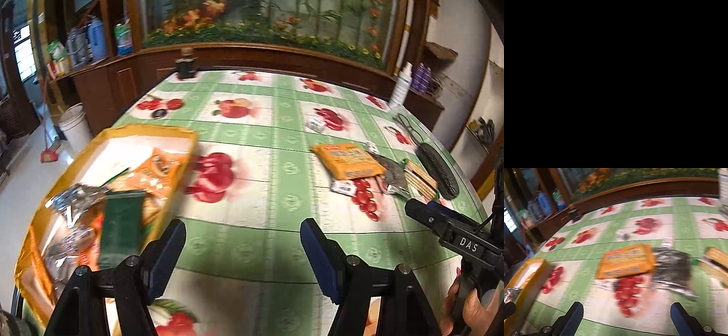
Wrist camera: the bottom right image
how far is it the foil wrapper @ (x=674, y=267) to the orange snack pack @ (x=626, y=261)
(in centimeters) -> Roughly 7.8 cm.
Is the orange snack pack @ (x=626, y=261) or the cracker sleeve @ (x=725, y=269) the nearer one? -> The cracker sleeve, it seems.
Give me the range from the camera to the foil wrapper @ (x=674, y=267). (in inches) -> It's about 6.8 in away.
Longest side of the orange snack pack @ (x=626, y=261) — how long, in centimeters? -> It measures roughly 9.8 cm.
